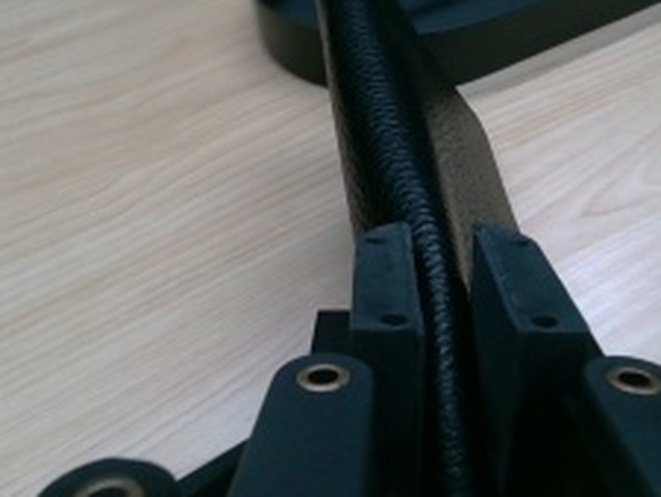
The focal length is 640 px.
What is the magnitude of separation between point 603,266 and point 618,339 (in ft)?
0.10

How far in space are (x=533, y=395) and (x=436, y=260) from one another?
0.04 metres

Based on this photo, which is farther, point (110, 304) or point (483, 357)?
point (110, 304)

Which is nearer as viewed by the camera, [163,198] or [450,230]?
[450,230]

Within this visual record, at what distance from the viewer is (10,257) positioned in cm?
25.1

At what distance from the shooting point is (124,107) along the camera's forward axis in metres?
0.31

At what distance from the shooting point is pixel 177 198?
26.2 centimetres

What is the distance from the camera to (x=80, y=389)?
20.6 cm

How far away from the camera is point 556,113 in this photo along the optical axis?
27.1 centimetres

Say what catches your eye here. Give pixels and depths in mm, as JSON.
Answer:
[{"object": "black leather wallet", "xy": [403, 136], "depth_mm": 148}]

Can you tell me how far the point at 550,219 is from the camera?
0.23m

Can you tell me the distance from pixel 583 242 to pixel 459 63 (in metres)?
0.11

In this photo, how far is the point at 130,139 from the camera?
29.2cm

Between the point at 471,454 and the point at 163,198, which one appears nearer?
the point at 471,454

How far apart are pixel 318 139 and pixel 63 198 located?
10.8 cm

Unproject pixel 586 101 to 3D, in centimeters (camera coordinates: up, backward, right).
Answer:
(6.5, -27.4, 11.3)

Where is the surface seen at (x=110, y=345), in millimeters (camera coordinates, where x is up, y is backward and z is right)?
(-32, -217, -72)

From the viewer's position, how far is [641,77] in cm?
28.1
